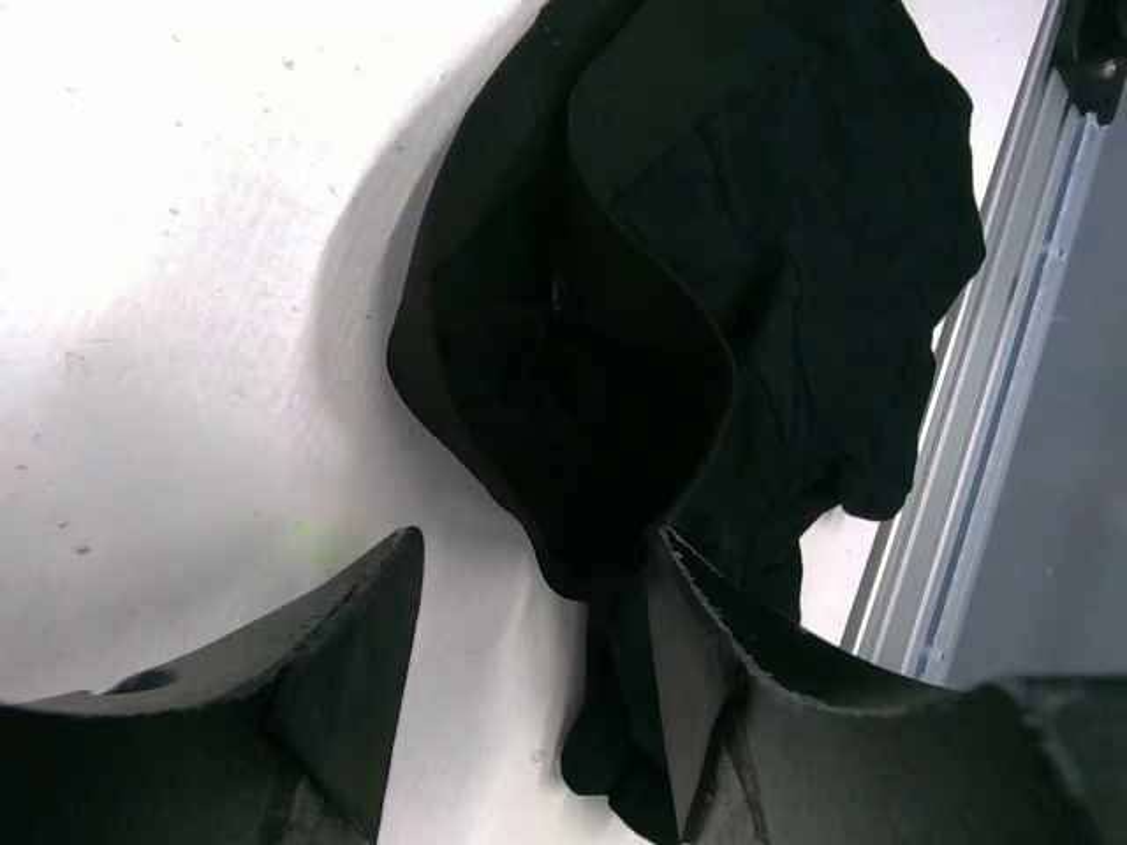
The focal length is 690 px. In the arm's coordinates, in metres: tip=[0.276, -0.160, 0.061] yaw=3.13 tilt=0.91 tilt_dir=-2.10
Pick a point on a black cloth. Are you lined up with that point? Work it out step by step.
Black cloth: pixel (698, 245)
Going straight down, the gripper lands at: (442, 501)
Error right in the picture ≈ 0.091 m
Error up in the picture ≈ 0.079 m
Picture right, in the arm's axes = (cos(yaw), sin(yaw)) = (cos(3.13), sin(3.13)) = (-1.000, 0.012)
Picture up, in the arm's axes = (-sin(yaw), cos(yaw)) = (-0.012, -1.000)
Move = error right × picture right + error up × picture up = 0.091 × (-1.000, 0.012) + 0.079 × (-0.012, -1.000) = (-0.092, -0.078) m
Target = tip + move = (0.276, -0.160) + (-0.092, -0.078) = (0.184, -0.238) m
Length of the move = √((-0.092)² + (-0.078)²) = 0.121 m
Lined up (within 0.02 m)? 0.121 ≥ 0.02, so no
